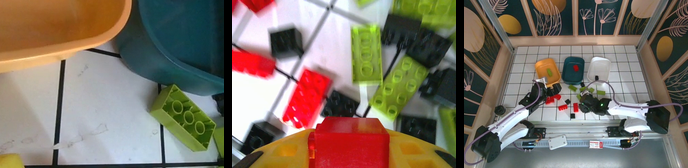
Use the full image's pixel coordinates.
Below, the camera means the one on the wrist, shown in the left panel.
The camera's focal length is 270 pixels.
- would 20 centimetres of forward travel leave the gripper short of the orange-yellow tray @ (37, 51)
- No.
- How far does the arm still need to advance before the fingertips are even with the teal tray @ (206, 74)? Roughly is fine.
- Approximately 13 centimetres.
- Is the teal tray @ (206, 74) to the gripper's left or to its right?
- It's right for the teal tray @ (206, 74).
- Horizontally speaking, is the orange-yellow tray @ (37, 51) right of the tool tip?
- No.
